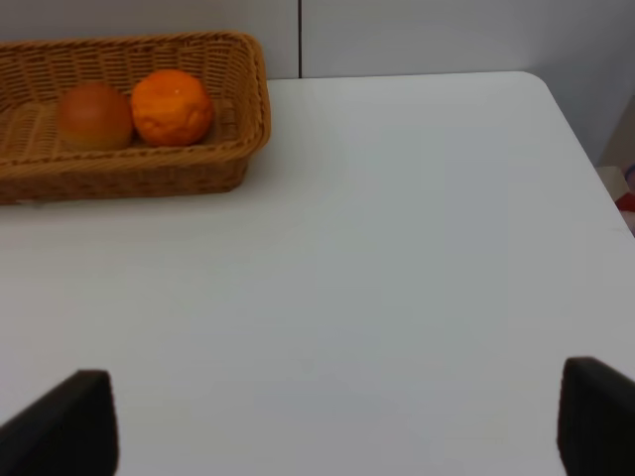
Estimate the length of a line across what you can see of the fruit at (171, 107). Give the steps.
Real size ~ 6.9 cm
Edges: (132, 107), (212, 107)
Size in pixels = 212 - 132 = 80 px
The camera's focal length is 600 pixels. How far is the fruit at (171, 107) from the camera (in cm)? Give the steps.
Depth = focal length * real size / size in pixels = 600 * 6.9 / 80 = 51.8 cm
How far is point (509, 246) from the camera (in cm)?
48.8
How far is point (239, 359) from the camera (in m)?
0.420
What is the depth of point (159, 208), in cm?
51.9
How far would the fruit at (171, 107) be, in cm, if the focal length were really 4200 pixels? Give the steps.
Depth = focal length * real size / size in pixels = 4200 * 6.9 / 80 = 362.2 cm
